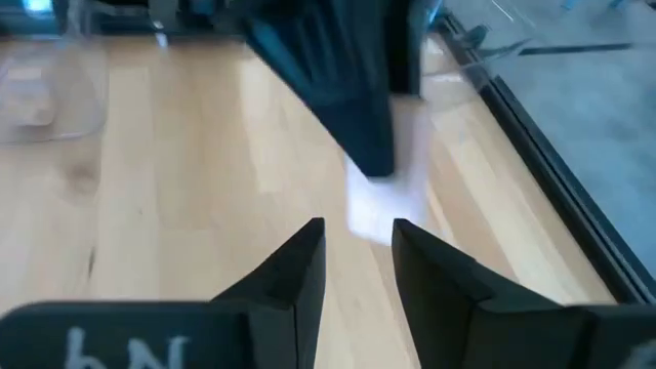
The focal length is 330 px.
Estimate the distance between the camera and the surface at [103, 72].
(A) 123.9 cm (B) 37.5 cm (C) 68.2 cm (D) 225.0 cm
(B)
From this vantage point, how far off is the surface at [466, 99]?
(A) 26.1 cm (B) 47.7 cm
(B)
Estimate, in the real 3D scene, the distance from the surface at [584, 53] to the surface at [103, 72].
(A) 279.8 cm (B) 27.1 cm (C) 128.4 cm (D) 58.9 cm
(A)
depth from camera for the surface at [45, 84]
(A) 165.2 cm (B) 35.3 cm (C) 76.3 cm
(B)
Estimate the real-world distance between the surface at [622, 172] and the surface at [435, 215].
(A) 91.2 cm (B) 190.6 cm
(B)
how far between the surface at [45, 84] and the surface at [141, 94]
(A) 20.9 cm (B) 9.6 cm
(B)
